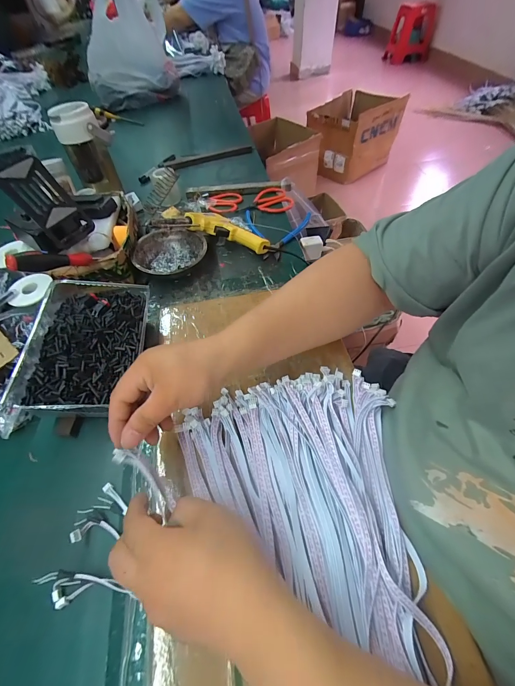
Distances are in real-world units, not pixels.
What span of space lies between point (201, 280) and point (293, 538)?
390 mm

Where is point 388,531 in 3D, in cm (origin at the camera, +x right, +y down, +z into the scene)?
(11.9, 17.4, 28.8)

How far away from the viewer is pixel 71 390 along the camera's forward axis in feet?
1.097

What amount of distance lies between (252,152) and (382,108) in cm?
140.4

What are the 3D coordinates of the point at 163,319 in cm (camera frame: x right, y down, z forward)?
(-15.1, -3.8, 45.2)

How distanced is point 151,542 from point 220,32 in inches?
81.85

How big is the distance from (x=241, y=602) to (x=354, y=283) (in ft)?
0.994

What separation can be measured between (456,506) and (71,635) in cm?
35.1

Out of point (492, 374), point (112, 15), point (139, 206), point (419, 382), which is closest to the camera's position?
point (492, 374)

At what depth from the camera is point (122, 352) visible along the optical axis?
0.365m

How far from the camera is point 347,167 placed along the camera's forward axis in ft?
6.100

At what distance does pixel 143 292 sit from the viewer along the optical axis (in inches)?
16.22

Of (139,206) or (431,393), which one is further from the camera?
(139,206)

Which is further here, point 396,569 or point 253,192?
point 253,192

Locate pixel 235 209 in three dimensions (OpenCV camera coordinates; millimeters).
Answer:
(-49, -283, 600)

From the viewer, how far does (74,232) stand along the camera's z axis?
40.9 cm

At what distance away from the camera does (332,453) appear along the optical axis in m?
0.306

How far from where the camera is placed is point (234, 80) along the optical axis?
1473mm

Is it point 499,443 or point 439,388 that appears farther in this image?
point 439,388

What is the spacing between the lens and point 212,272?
510mm

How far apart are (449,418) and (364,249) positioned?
19.2 cm

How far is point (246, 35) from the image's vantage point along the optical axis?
4.699 ft

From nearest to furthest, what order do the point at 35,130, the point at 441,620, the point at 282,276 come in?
the point at 441,620
the point at 282,276
the point at 35,130
